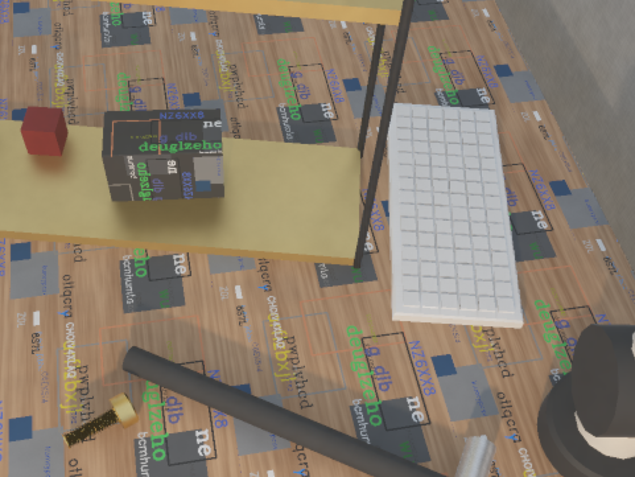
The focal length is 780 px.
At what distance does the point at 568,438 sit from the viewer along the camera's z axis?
680 millimetres

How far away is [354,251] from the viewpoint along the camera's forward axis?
2.671 feet

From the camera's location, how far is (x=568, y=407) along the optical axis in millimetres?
698

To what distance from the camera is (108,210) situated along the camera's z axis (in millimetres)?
824

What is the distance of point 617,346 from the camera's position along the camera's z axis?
1.950ft

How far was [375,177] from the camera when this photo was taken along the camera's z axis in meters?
0.704

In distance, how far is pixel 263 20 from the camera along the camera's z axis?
1.050 meters

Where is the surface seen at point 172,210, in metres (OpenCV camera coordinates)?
(-0.155, -0.029, 0.830)

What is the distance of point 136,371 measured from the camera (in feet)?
2.319

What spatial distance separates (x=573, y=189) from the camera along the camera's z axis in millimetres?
906
